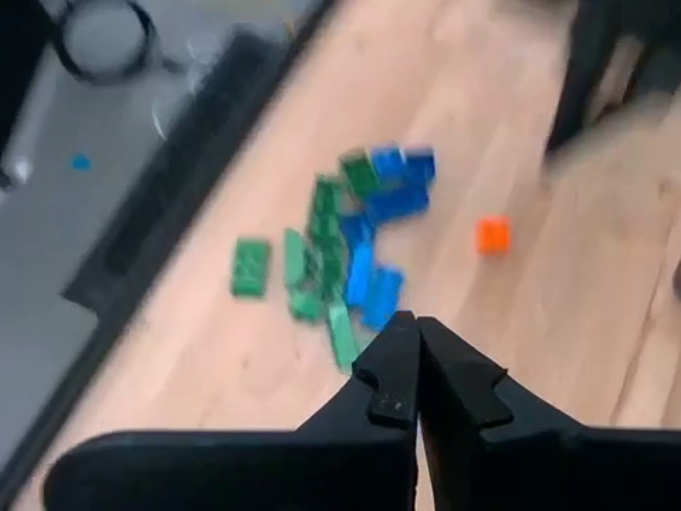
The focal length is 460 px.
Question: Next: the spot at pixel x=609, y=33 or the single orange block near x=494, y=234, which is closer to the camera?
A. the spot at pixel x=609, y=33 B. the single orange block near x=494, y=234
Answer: A

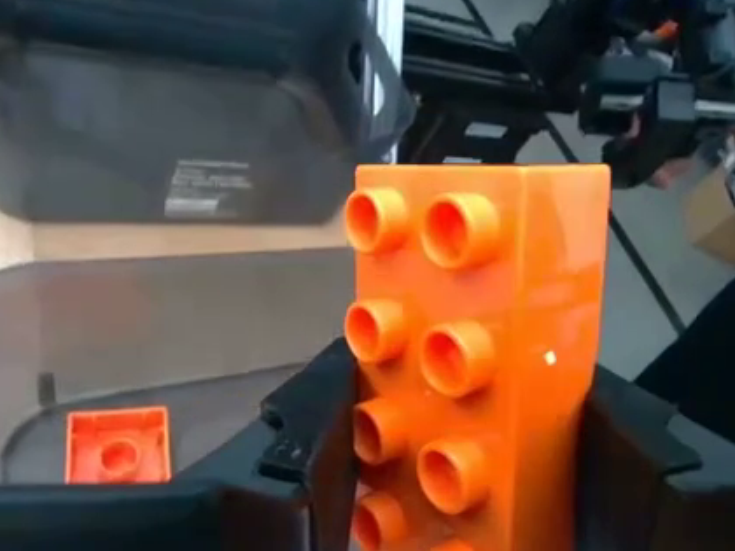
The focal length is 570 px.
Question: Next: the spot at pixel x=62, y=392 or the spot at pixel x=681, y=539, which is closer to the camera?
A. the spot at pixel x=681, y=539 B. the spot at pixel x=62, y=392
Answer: A

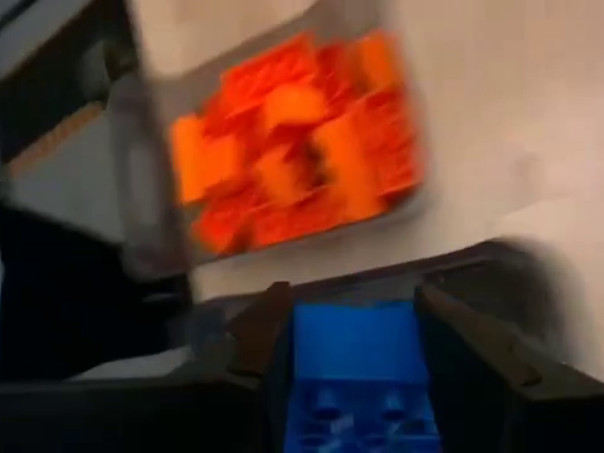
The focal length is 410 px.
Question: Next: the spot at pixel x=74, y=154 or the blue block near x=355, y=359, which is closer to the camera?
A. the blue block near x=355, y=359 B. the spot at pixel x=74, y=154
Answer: A

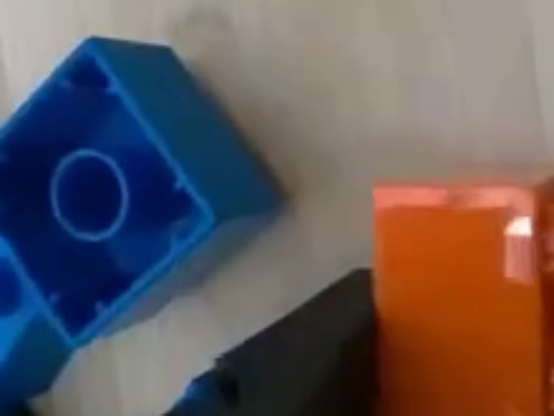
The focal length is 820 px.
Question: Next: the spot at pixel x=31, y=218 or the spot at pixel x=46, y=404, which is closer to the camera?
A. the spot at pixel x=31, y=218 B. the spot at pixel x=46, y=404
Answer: A

